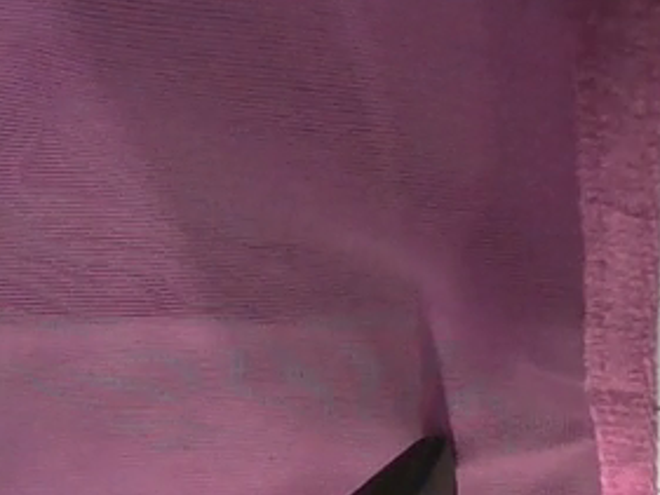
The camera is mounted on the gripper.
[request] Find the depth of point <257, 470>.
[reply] About 16.0 centimetres.
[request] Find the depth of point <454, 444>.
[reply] About 14.5 centimetres.
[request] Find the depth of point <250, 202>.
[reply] About 11.8 centimetres.
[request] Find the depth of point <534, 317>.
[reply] About 12.1 centimetres.
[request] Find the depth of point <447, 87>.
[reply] About 10.0 centimetres.
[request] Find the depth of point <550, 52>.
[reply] About 9.4 centimetres.
